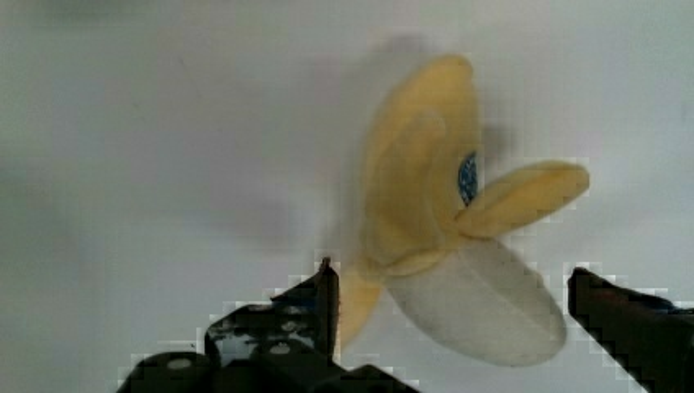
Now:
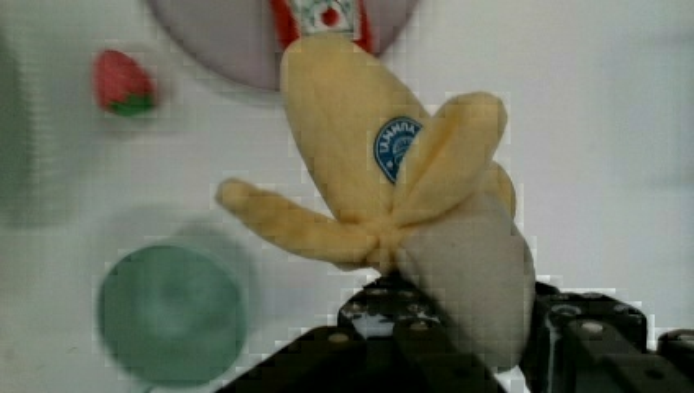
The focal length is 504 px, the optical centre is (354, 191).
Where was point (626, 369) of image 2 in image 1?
on the gripper
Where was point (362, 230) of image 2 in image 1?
moved
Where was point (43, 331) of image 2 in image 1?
out of view
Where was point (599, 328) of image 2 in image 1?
on the gripper
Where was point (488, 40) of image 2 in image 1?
out of view
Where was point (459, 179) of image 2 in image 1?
moved
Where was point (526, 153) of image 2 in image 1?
out of view
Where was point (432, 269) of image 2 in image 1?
moved
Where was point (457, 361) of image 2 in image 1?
on the gripper
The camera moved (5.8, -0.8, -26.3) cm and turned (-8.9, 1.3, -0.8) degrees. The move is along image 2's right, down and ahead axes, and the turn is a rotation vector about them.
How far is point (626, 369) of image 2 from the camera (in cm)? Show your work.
Same point in image 1: it moves with the camera, so can't triangulate
Depth by eye ≈ 8.9 cm
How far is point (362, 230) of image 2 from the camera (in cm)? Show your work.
Same point in image 1: it moved, so can't triangulate
Depth by eye ≈ 16.2 cm
